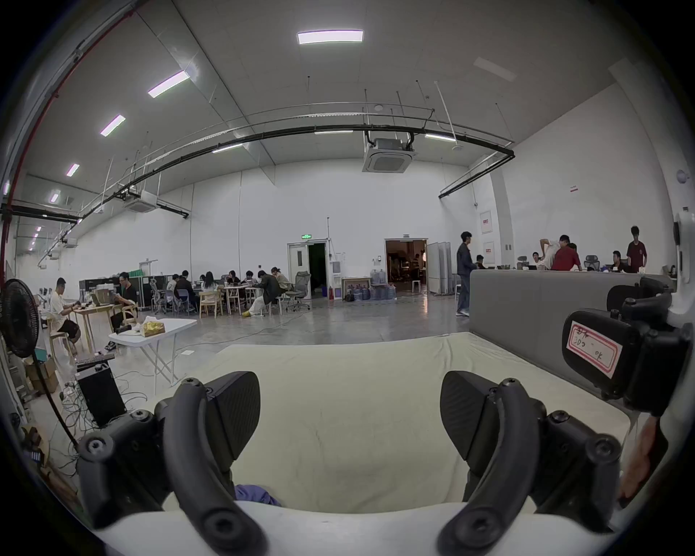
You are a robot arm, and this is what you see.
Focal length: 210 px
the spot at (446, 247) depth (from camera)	636 centimetres.
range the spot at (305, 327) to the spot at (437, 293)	478 centimetres.
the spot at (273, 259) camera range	714 centimetres.
